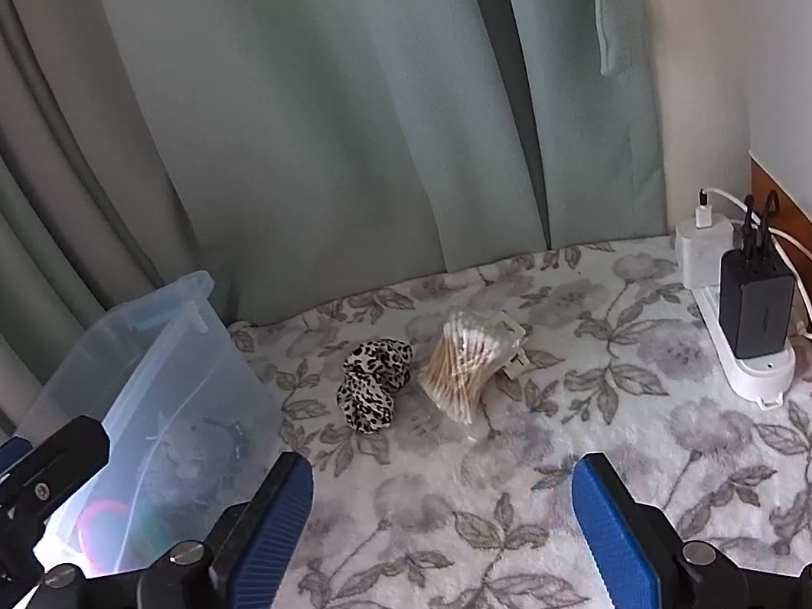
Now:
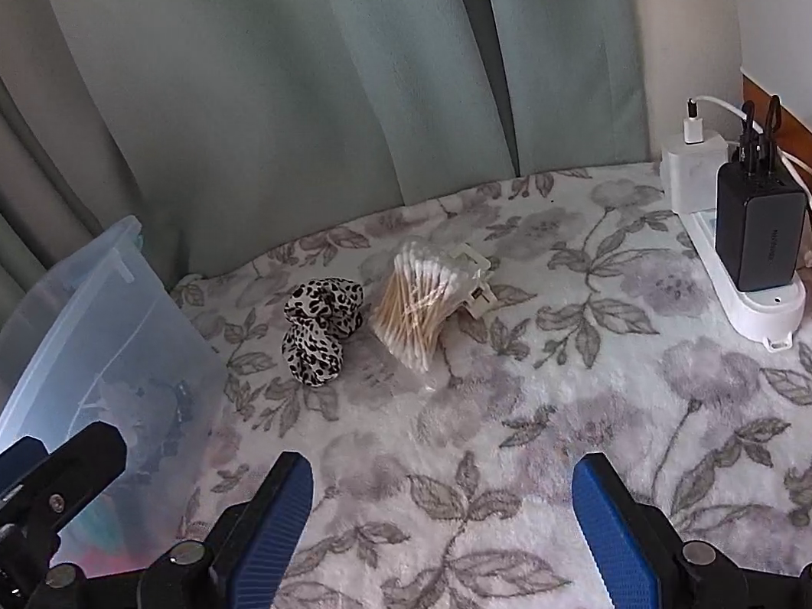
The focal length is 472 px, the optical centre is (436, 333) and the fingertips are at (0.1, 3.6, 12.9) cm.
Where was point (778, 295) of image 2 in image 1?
[771, 361]
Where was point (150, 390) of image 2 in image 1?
[203, 427]
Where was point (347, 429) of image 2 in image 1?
[397, 471]
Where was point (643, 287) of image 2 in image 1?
[656, 354]
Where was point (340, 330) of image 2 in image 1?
[391, 384]
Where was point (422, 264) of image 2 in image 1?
[469, 332]
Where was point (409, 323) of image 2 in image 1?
[455, 382]
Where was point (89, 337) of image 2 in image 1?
[166, 383]
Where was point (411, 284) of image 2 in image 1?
[458, 350]
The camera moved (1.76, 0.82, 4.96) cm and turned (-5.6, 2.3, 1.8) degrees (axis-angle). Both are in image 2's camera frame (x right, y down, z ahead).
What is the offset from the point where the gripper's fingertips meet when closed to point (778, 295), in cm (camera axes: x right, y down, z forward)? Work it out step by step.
Same point in image 1: (771, 361)
Lens distortion: too large to triangulate
Depth by eye ≈ 21.8 cm
Right of the camera ≈ 19.7 cm
Down from the camera ≈ -2.2 cm
Offset = (right, down, depth) − fingertips = (19.7, -2.2, 21.8) − (0.1, 3.6, 12.9) = (19.6, -5.8, 8.9) cm
Between the fingers? no
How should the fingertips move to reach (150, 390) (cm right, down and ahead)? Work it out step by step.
Same point in image 1: (203, 427)
Lens distortion: too large to triangulate
Depth by eye ≈ 28.9 cm
Right of the camera ≈ -20.4 cm
Down from the camera ≈ 4.1 cm
Offset = (right, down, depth) − fingertips = (-20.4, 4.1, 28.9) − (0.1, 3.6, 12.9) = (-20.5, 0.5, 16.0) cm
Between the fingers? no
